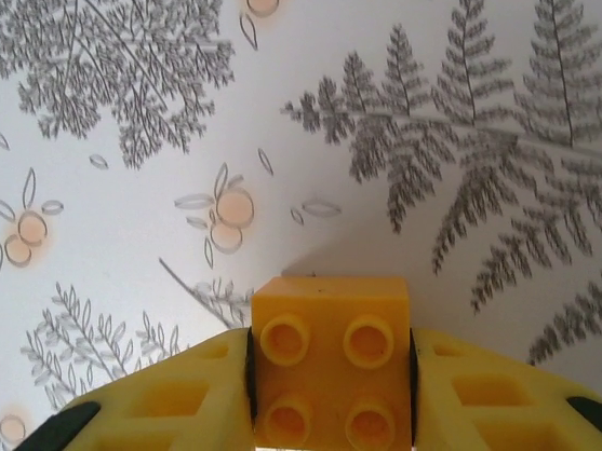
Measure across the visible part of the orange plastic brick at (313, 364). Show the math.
Physical size ≈ 3.1 cm
Opposite edges: (255, 364), (410, 364)
Size in the image = 410 - 255 = 155 px
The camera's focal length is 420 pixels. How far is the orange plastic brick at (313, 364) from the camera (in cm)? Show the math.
Depth = focal length × physical size / size in the image = 420 × 3.1 / 155 = 8.4 cm
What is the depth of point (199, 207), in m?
0.109
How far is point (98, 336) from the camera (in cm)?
11.5
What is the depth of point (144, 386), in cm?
7.0
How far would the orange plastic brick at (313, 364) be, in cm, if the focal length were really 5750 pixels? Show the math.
Depth = focal length × physical size / size in the image = 5750 × 3.1 / 155 = 115.0 cm
